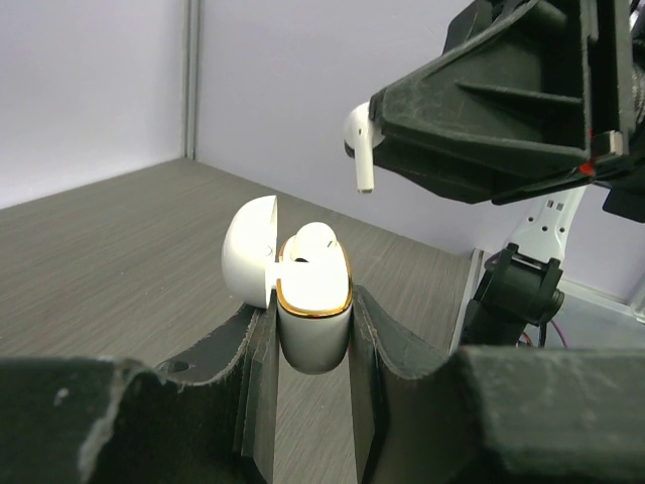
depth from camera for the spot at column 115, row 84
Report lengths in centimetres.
About 75.8 cm from the camera.
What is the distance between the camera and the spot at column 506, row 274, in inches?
Somewhere near 17.7 in.
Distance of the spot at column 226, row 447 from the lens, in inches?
2.4 in.
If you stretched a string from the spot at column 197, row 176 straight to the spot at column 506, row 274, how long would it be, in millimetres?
It's about 671 mm.
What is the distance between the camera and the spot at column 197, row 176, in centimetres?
Looks like 87.2 cm.
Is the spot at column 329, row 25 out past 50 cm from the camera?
yep
